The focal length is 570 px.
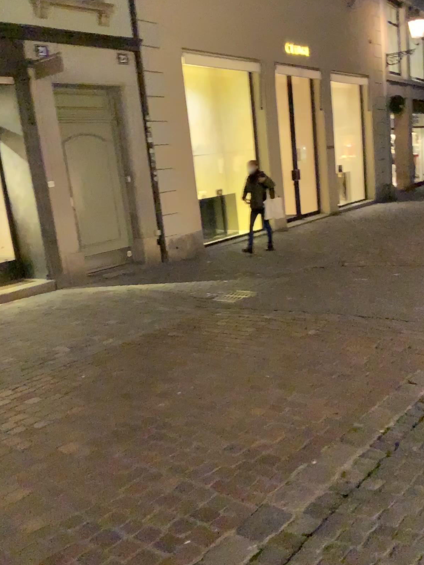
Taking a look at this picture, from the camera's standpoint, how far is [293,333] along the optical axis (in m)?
4.57

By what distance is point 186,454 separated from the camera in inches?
111

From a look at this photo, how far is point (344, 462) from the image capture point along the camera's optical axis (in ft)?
8.57

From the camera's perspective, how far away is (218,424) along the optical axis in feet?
10.2

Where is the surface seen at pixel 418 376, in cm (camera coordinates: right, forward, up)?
(130, 355, -59)

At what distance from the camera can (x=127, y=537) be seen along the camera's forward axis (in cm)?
221

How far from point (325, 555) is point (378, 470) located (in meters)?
0.64

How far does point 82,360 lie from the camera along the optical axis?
179 inches

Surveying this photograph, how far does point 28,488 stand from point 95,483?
0.32 meters

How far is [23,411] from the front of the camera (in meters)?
3.60

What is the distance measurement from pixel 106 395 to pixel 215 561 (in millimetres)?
1856

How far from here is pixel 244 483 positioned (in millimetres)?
2507

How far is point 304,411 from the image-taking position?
3.19 meters

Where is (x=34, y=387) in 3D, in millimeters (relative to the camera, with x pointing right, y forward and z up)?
(-1265, 4024, -748)

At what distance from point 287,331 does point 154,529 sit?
262 cm

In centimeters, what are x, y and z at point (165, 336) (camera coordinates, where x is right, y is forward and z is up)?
(-41, 495, -48)
